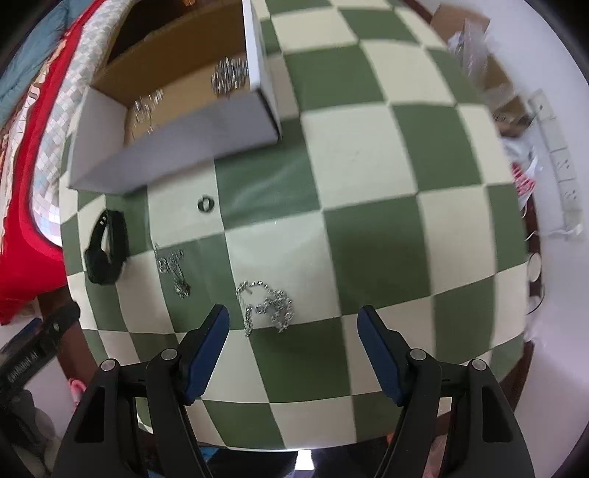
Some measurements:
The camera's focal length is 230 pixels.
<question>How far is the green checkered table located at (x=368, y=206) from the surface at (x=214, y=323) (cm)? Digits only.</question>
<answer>12.6</answer>
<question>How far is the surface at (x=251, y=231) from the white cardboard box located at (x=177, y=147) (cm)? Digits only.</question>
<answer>8.4</answer>
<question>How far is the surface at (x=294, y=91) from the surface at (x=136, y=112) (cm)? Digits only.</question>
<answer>18.0</answer>
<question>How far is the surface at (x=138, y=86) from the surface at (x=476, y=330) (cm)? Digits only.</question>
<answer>41.5</answer>
